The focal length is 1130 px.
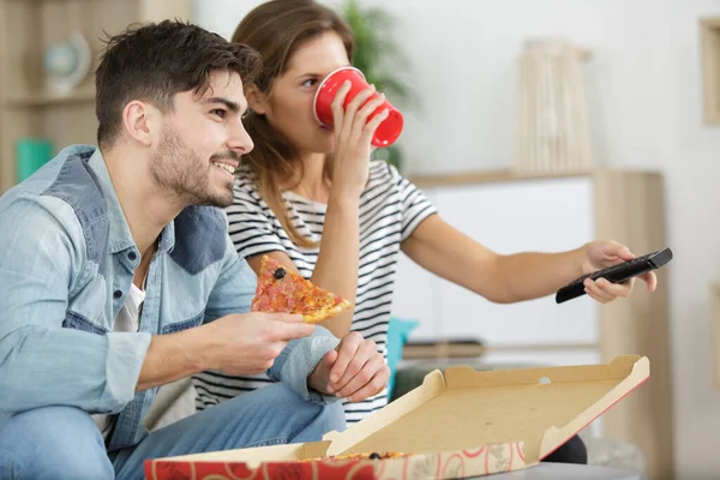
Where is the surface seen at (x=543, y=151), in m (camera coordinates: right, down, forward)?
(0.55, -0.27, 3.42)

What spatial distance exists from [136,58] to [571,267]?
790 mm

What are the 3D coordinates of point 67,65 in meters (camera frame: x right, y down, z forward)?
(-1.07, -0.64, 4.12)

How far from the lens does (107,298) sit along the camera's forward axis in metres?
1.53

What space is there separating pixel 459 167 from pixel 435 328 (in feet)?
1.95

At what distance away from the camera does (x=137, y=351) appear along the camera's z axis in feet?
4.33

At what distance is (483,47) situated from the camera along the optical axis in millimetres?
3736

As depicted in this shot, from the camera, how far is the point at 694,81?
347 centimetres

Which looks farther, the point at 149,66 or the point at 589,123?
the point at 589,123

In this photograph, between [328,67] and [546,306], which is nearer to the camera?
[328,67]

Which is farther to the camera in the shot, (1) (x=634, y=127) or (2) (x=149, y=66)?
(1) (x=634, y=127)

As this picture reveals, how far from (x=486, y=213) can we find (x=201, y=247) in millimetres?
1823

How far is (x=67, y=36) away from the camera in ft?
13.9

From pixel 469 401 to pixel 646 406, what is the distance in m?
2.00

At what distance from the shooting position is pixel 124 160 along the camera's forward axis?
62.4 inches

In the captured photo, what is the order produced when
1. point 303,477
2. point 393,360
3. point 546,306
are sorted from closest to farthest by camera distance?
1. point 303,477
2. point 393,360
3. point 546,306

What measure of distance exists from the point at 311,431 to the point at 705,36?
2124 mm

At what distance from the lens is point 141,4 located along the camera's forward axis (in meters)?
3.96

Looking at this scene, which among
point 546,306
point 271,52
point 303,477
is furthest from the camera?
point 546,306

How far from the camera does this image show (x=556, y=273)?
1939mm

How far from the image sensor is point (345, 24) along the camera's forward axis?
2.07 metres

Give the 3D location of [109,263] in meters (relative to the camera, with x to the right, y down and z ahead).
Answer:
(-0.34, 0.03, 1.53)

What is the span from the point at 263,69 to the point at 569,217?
5.11 ft
